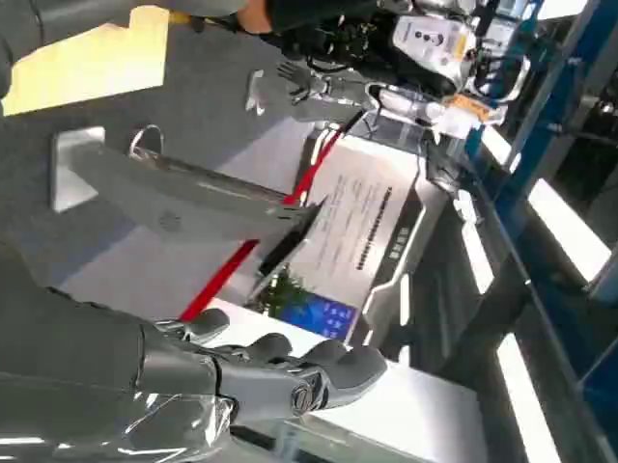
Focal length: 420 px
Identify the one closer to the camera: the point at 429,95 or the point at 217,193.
The point at 217,193

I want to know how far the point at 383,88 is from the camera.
2.05 m

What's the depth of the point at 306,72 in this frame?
2.17 m

